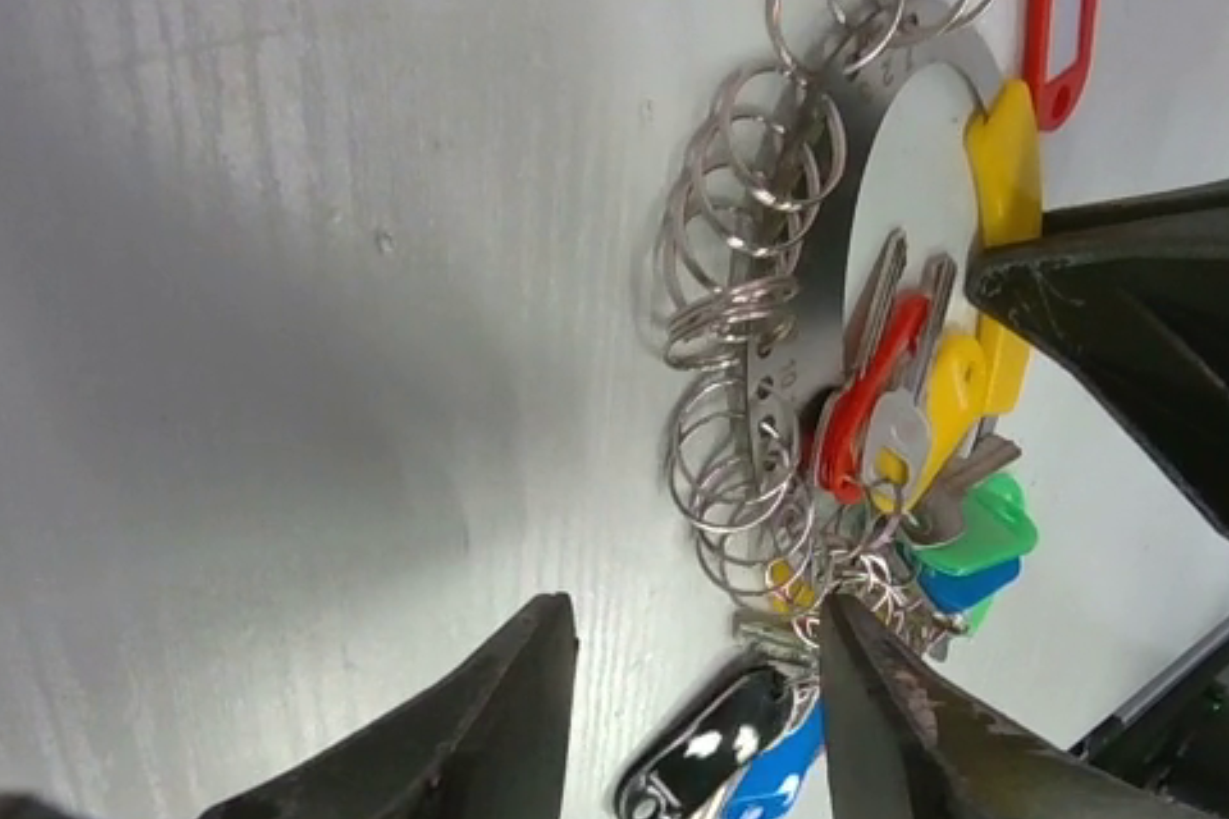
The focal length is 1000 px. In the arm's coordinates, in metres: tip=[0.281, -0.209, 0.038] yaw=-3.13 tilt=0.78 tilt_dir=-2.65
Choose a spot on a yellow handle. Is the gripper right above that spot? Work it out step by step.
Yellow handle: at (1002, 139)
Where the gripper would land: (569, 523)
Gap right in the picture ≈ 0.104 m
Gap up in the picture ≈ 0.050 m
Picture right, in the arm's axes = (cos(yaw), sin(yaw)) = (cos(-3.13), sin(-3.13)) = (-1.000, -0.012)
Picture up, in the arm's axes = (-sin(yaw), cos(yaw)) = (0.012, -1.000)
Move = gap right × picture right + gap up × picture up = 0.104 × (-1.000, -0.012) + 0.050 × (0.012, -1.000) = (-0.103, -0.051) m
New position = tip + move = (0.281, -0.209) + (-0.103, -0.051) = (0.178, -0.260) m
Distance to move = √((-0.103)² + (-0.051)²) = 0.115 m
Lined up (within 0.02 m)? 0.115 ≥ 0.02, so no
